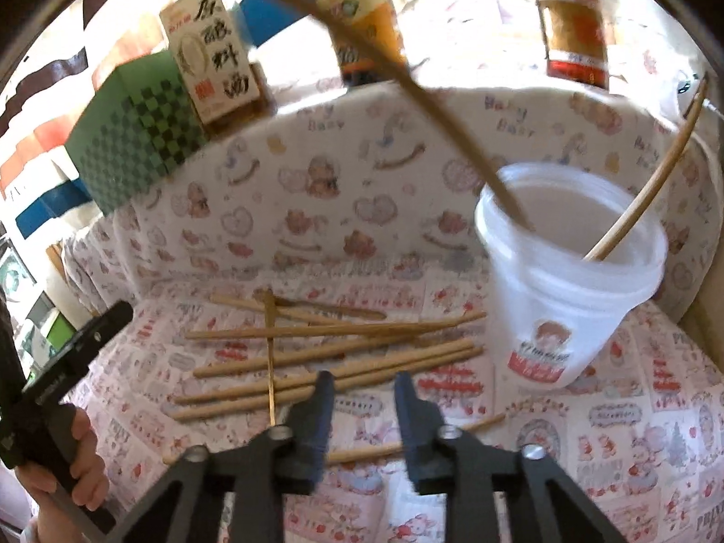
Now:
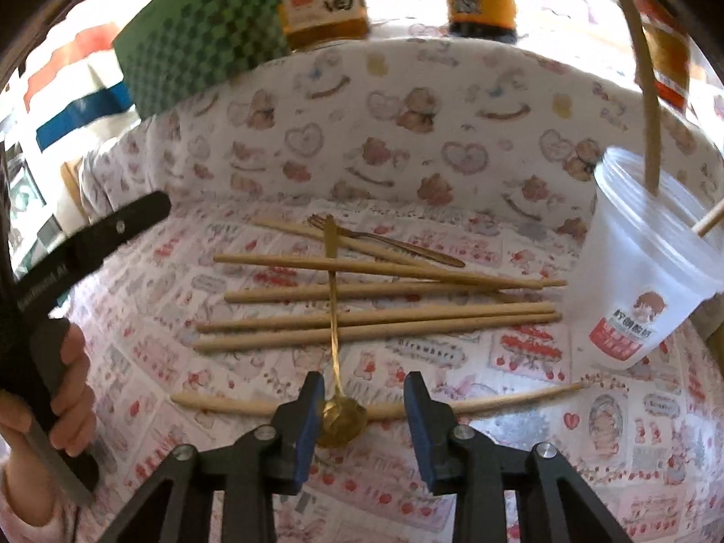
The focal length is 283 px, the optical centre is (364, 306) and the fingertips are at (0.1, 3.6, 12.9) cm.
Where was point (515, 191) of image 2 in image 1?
[433, 229]
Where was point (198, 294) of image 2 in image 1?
[174, 371]
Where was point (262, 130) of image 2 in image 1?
[202, 218]
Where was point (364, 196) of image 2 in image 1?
[301, 261]
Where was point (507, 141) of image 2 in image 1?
[409, 185]
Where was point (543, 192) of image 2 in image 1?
[460, 224]
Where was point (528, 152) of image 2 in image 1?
[433, 190]
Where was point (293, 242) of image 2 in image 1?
[244, 316]
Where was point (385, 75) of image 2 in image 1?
[286, 152]
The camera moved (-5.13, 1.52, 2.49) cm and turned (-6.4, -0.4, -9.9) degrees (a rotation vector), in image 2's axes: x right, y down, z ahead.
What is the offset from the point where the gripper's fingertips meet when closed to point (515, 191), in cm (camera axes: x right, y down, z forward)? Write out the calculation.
Match in image 1: (433, 229)
Lens distortion: too large to triangulate
Estimated depth ≈ 19.0 cm
Right of the camera ≈ 12.1 cm
Down from the camera ≈ -9.3 cm
From the fingertips = (right, down, depth) − fingertips = (12.1, -9.3, 19.0) − (0.1, 3.6, 12.9) = (12.0, -12.9, 6.1) cm
Would closing now pinch that exact spot? no
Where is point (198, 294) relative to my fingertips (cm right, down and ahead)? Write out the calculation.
Match in image 1: (174, 371)
Lens distortion: too large to triangulate
Estimated depth ≈ 20.1 cm
Right of the camera ≈ -13.5 cm
Down from the camera ≈ -1.0 cm
From the fingertips = (right, down, depth) − fingertips = (-13.5, -1.0, 20.1) − (0.1, 3.6, 12.9) = (-13.6, -4.6, 7.2) cm
Would closing now pinch that exact spot? no
